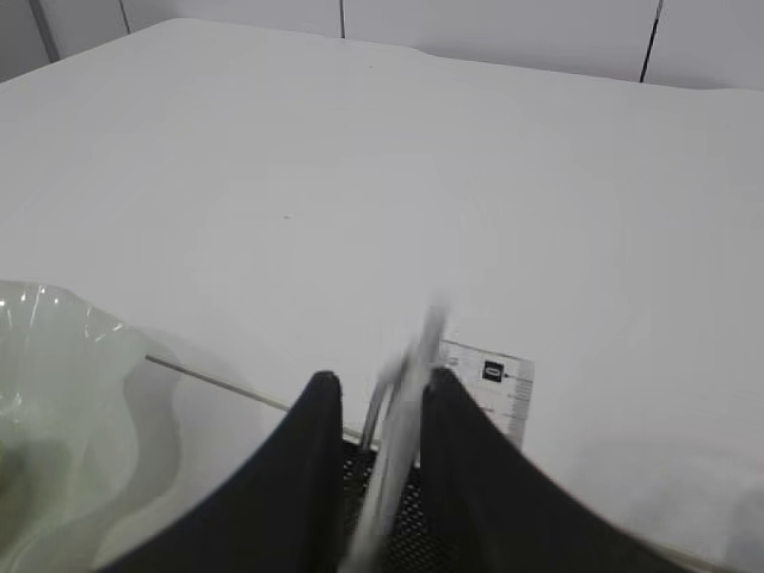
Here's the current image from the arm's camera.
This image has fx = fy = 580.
Measured from the fingertips in the gripper frame, the ruler at (487, 387) lies 1.2 inches right, 0.8 inches down and 1.1 inches forward.
